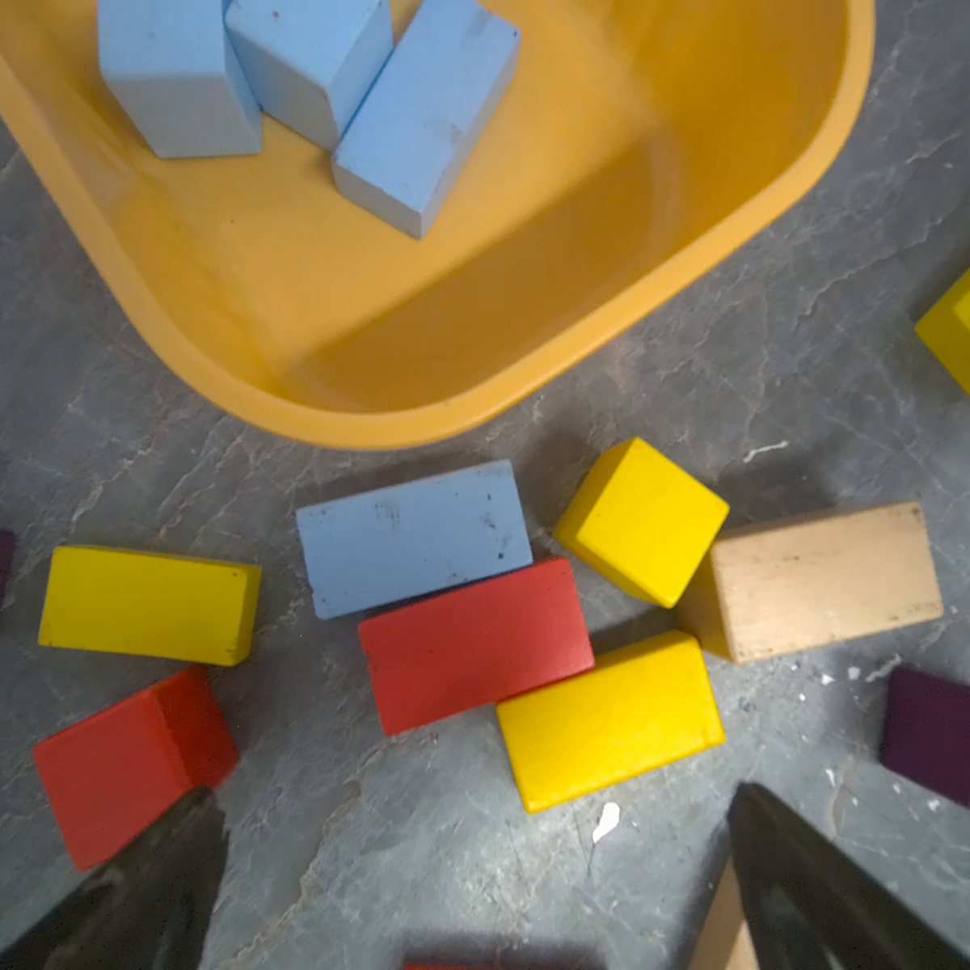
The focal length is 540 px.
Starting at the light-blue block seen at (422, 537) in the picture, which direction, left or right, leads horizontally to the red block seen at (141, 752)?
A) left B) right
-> A)
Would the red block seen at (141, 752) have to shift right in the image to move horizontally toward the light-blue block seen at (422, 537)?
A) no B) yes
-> B)
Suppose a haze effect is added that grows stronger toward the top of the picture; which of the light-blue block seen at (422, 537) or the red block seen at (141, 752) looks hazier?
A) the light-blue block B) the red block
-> A)
